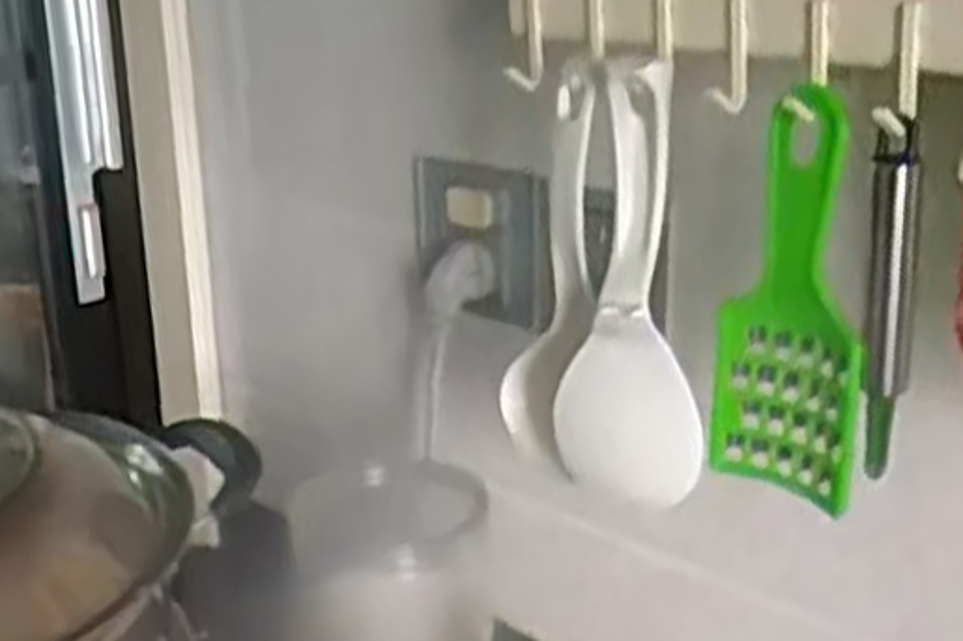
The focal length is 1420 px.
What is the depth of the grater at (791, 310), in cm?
55.4
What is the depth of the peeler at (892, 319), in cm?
52.7
